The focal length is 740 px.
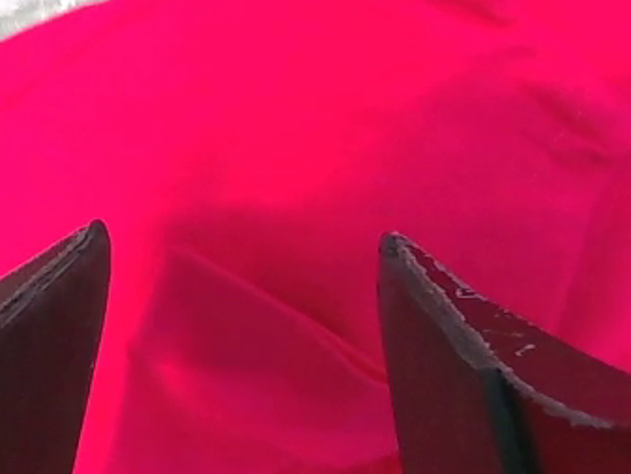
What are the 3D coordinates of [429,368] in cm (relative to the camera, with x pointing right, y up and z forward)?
(1.6, -1.8, 10.6)

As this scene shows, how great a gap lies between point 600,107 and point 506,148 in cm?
2.7

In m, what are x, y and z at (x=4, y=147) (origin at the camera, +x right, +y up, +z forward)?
(-0.077, 0.022, 0.176)

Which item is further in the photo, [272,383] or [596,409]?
[272,383]

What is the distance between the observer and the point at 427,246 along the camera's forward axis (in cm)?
19.3

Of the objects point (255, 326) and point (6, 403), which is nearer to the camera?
point (6, 403)

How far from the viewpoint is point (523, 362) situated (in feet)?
0.282

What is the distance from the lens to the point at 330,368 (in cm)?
18.9

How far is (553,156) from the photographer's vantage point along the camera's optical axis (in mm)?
195

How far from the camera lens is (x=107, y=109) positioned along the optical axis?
17.8 centimetres

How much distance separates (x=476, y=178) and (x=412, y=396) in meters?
0.087

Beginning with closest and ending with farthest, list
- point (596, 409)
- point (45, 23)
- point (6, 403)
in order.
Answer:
point (596, 409) → point (6, 403) → point (45, 23)

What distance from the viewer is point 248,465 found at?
0.190m

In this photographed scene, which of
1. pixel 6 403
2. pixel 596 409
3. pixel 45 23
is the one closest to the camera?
pixel 596 409

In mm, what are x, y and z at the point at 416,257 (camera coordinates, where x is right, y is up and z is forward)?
(18, -3, 131)

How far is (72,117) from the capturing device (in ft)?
0.580

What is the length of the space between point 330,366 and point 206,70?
0.265 ft

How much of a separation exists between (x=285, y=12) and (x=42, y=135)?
0.225ft

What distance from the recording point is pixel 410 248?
0.448 feet

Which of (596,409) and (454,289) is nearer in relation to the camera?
(596,409)

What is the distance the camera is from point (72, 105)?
6.95 inches

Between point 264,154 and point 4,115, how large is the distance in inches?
2.59

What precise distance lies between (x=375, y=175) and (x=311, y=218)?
2.0 centimetres
